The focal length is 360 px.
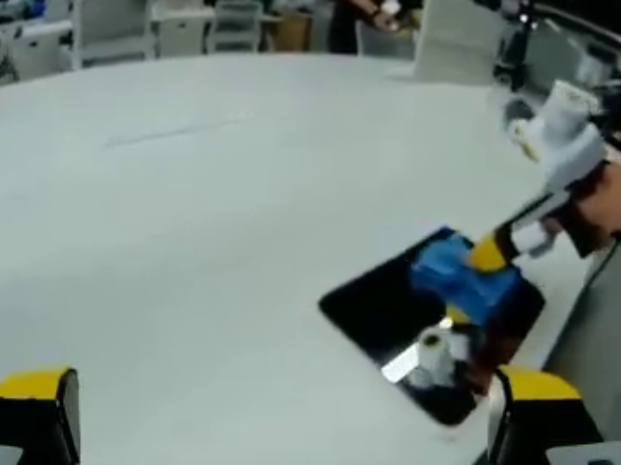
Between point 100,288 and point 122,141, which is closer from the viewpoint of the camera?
point 100,288

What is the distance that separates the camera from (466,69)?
1344 millimetres

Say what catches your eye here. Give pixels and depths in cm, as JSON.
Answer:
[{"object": "big white table", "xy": [170, 223], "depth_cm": 36.6}, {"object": "blue cloth", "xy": [461, 270], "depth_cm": 33.7}]

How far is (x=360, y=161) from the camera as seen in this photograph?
0.563 m

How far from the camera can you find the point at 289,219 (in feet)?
1.330

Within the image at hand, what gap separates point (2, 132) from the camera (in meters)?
0.483

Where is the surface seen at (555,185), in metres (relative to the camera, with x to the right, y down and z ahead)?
(0.217, -0.037, 0.265)

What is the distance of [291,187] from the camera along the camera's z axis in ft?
1.519

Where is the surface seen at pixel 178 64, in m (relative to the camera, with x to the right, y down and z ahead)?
(-0.390, -0.509, 0.959)

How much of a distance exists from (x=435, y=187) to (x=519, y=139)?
19.52 inches

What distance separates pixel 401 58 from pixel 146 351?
72.00 inches

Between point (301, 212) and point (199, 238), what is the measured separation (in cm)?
12.5

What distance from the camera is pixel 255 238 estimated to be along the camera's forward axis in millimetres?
370

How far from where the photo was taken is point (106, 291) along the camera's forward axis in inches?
10.87

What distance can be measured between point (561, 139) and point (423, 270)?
0.598 feet

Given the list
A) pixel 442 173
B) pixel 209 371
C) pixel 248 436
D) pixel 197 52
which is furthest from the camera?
pixel 197 52

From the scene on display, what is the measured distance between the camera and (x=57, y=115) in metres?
0.566

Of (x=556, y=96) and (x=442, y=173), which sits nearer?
(x=556, y=96)
